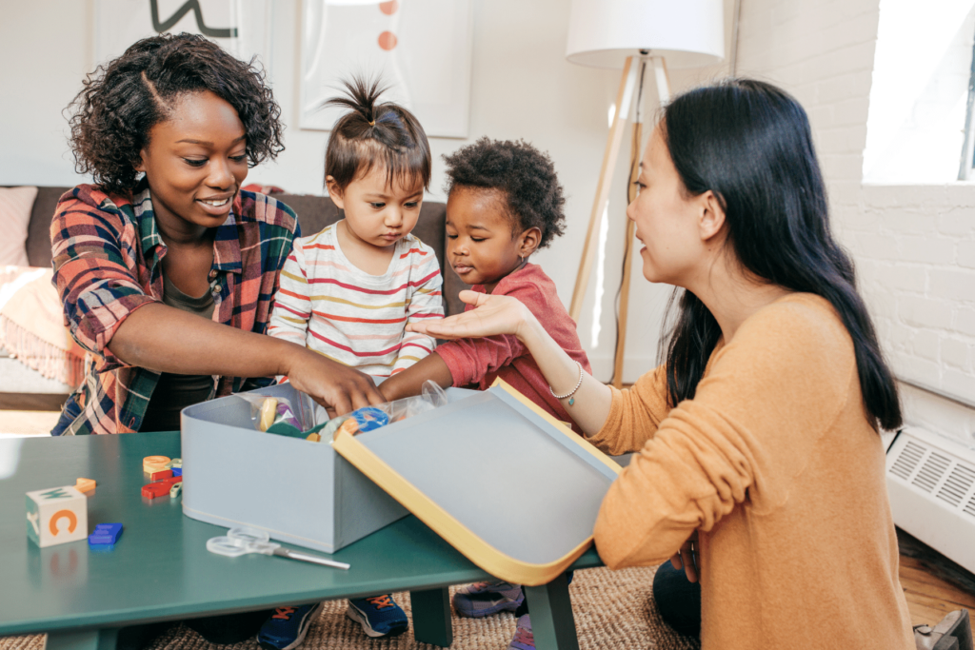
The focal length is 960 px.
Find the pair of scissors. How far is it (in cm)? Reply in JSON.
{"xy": [261, 545], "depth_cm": 96.4}
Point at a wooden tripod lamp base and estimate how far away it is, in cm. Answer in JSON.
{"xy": [606, 181], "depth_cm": 257.9}
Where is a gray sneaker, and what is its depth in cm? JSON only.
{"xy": [487, 599], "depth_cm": 160.3}
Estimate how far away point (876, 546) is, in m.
1.033
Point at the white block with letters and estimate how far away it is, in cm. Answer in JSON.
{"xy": [56, 516], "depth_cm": 96.3}
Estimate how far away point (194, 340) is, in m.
1.190
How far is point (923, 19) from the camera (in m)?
2.117
